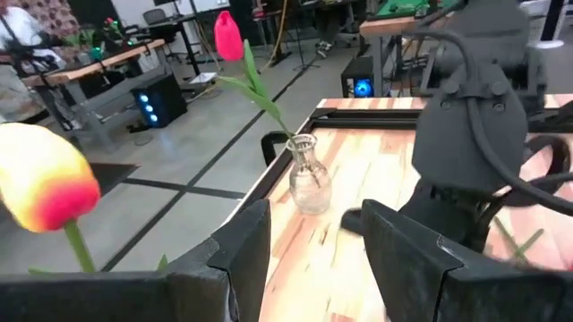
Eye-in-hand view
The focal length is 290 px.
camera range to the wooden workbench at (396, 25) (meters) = 1.730
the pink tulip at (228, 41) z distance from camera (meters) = 0.316
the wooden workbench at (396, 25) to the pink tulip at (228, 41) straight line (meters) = 1.729
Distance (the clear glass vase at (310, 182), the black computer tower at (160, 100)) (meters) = 3.254
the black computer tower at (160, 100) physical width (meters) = 0.492
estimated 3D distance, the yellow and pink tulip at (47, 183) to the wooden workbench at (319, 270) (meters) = 0.362
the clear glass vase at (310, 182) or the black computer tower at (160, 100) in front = clear glass vase
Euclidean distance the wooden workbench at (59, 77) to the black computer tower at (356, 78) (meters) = 2.650
